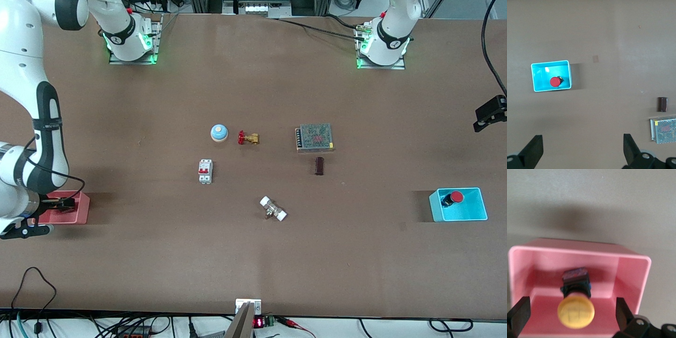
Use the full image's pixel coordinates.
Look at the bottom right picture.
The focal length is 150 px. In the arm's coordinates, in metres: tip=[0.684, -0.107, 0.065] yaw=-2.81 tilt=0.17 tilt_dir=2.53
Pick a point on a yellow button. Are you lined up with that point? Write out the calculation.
Yellow button: pixel (575, 311)
Where the gripper would land: (574, 301)
Offset right in the picture ≈ 0.000 m
Offset up in the picture ≈ -0.002 m
Picture right, in the arm's axes = (cos(yaw), sin(yaw)) = (cos(-2.81), sin(-2.81)) = (-0.946, -0.326)
Picture up, in the arm's axes = (-sin(yaw), cos(yaw)) = (0.326, -0.946)
Move = offset right * picture right + offset up * picture up = 0.000 * (-0.946, -0.326) + (-0.002) * (0.326, -0.946) = (-0.001, 0.002) m
New position = tip + move = (0.684, -0.107) + (-0.001, 0.002) = (0.683, -0.105) m
Distance to move = sqrt((-0.001)^2 + 0.002^2) = 0.002 m
Lined up (within 0.02 m)? 0.002 < 0.02, so yes
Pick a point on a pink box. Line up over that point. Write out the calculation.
Pink box: pixel (632, 269)
Where the gripper would land: (574, 301)
Offset right in the picture ≈ 0.077 m
Offset up in the picture ≈ 0.023 m
Picture right, in the arm's axes = (cos(yaw), sin(yaw)) = (cos(-2.81), sin(-2.81)) = (-0.946, -0.326)
Picture up, in the arm's axes = (-sin(yaw), cos(yaw)) = (0.326, -0.946)
Move = offset right * picture right + offset up * picture up = 0.077 * (-0.946, -0.326) + 0.023 * (0.326, -0.946) = (-0.065, -0.047) m
New position = tip + move = (0.684, -0.107) + (-0.065, -0.047) = (0.619, -0.154) m
Distance to move = sqrt((-0.065)^2 + (-0.047)^2) = 0.080 m
Lined up before the move (within 0.02 m)? 0.080 >= 0.02, so no
